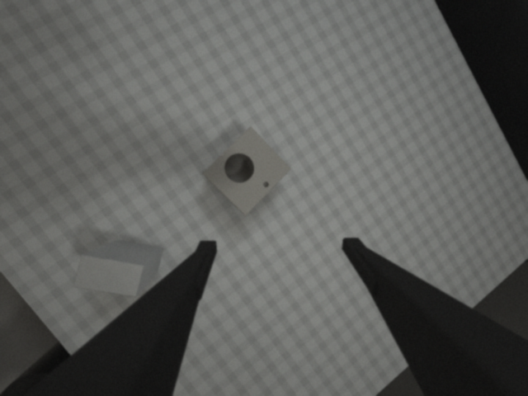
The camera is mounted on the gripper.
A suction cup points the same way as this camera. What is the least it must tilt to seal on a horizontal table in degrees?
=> 10°
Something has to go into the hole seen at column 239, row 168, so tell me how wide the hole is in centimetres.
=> 3.5 centimeters
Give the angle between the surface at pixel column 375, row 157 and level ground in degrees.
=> 0°
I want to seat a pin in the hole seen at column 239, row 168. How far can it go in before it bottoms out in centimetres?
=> 3.7 centimeters
